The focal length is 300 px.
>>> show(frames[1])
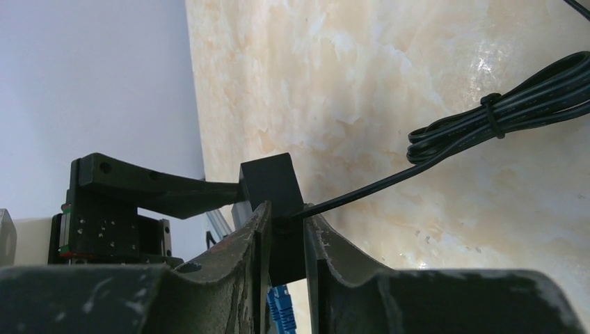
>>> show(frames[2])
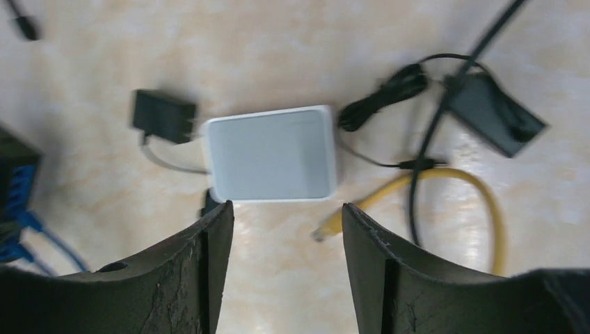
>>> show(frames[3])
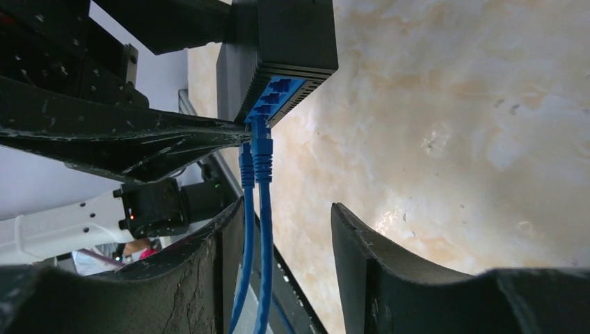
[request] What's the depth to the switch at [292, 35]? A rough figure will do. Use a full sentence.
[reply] The camera sees the switch at [292, 35] at a depth of 100 mm.
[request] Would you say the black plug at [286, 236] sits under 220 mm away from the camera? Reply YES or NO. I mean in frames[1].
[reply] YES.
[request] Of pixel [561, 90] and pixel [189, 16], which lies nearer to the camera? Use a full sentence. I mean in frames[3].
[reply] From the camera's viewpoint, the closer of pixel [561, 90] and pixel [189, 16] is pixel [561, 90].
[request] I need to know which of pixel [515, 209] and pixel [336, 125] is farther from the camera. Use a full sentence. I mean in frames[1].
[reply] Depth comparison of pixel [515, 209] and pixel [336, 125]: the farther is pixel [336, 125].
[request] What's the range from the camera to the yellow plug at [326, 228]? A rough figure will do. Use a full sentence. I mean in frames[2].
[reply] From where the picture was taken, the yellow plug at [326, 228] is about 250 mm away.
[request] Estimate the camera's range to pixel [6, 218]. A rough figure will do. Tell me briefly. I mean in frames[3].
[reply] Pixel [6, 218] has a depth from the camera of 649 mm.
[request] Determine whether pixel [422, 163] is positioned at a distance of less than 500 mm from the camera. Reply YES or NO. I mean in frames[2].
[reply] YES.
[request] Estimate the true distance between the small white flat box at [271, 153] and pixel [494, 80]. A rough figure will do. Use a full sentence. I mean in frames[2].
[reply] distance from the small white flat box at [271, 153] to pixel [494, 80] is roughly 148 mm
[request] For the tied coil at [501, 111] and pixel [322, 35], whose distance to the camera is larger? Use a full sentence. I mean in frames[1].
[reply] Comparing how far the tied coil at [501, 111] and pixel [322, 35] are from the camera, the farther is pixel [322, 35].
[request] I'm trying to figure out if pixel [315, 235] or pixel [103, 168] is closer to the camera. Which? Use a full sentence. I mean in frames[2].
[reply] Out of pixel [315, 235] and pixel [103, 168], closest to the camera is pixel [315, 235].
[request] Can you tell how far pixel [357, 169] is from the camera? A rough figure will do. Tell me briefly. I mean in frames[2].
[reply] Looking through the camera, pixel [357, 169] is about 233 mm away.
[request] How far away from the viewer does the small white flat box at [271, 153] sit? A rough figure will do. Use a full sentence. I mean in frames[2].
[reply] The depth at the small white flat box at [271, 153] is 229 mm.
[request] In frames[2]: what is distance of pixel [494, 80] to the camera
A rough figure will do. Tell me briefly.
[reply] Pixel [494, 80] has a depth from the camera of 163 mm.
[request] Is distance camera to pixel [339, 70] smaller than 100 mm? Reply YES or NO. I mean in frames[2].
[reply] NO.
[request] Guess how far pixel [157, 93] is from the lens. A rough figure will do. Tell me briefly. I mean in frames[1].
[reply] The distance between the lens and pixel [157, 93] is 621 mm.
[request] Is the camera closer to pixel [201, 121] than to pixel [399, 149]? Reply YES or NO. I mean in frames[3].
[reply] YES.
